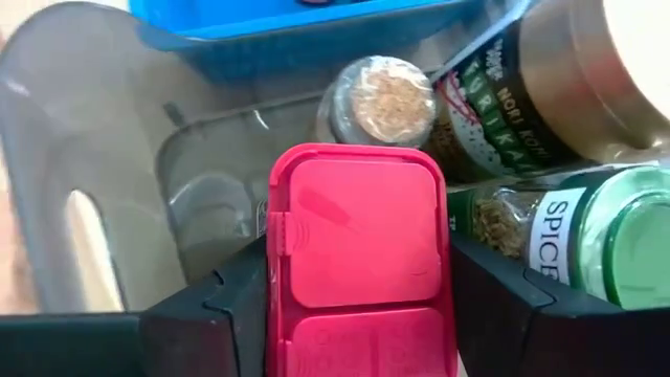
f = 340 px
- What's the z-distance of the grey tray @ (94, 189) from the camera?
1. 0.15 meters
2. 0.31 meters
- 1. 0.15 meters
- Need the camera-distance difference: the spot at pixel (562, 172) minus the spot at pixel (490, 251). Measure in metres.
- 0.02 meters
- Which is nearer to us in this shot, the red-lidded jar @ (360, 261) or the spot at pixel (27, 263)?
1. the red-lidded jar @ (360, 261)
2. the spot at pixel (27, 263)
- 1. the red-lidded jar @ (360, 261)
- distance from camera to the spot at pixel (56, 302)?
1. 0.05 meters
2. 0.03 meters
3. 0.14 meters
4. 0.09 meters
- 3. 0.14 meters
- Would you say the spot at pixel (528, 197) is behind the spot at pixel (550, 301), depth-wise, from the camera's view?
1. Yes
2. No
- 1. Yes
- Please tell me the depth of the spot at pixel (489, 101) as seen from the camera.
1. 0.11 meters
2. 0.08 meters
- 1. 0.11 meters
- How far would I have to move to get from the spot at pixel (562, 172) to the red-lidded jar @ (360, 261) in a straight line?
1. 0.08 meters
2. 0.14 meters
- 1. 0.08 meters
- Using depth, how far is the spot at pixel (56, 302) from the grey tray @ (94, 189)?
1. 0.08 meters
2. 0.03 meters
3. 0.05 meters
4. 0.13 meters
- 3. 0.05 meters
